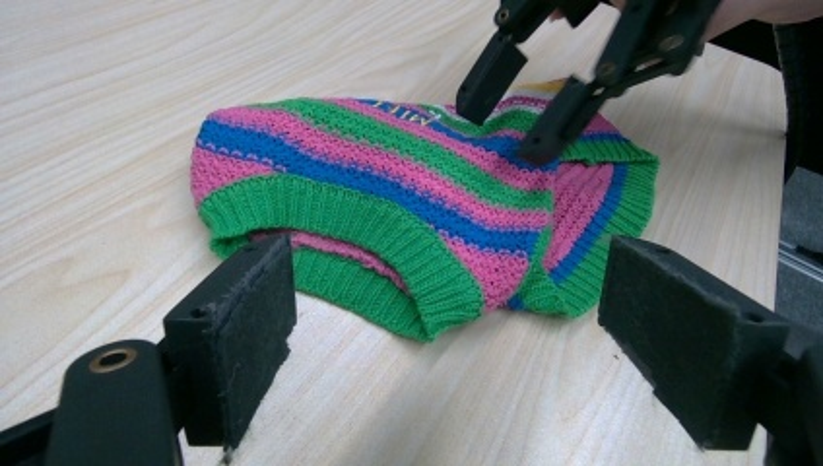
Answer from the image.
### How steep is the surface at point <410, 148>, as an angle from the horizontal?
8 degrees.

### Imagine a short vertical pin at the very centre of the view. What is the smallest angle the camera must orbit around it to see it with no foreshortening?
51 degrees.

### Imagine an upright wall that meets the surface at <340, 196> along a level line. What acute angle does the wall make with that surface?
65 degrees.

